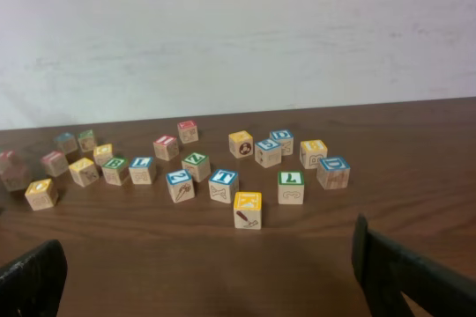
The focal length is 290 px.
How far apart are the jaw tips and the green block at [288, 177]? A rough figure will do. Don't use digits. twenty-eight centimetres
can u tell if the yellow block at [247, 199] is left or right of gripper right
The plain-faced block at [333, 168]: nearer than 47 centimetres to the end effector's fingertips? yep
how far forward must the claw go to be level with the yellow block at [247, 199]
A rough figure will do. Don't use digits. twenty centimetres
